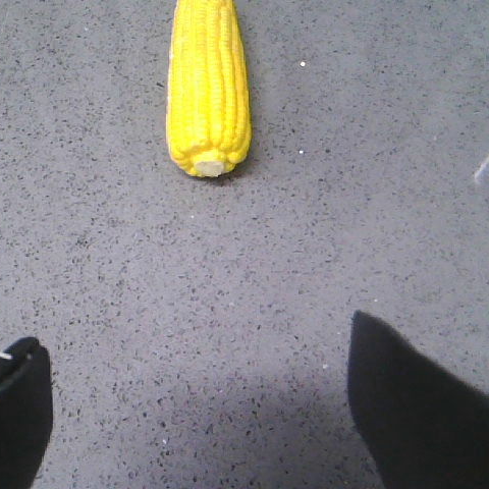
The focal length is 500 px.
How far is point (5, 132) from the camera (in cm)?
33.8
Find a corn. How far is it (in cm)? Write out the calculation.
Position in the image: (209, 117)
Opposite edges: (168, 88), (247, 88)
Apparent span = 247 - 168 = 79 px
Real span ~ 4.9 cm
Distance = focal length * real span / apparent span = 500 * 4.9 / 79 = 31.0 cm
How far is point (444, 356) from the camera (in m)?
0.27
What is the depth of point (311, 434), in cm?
24.8
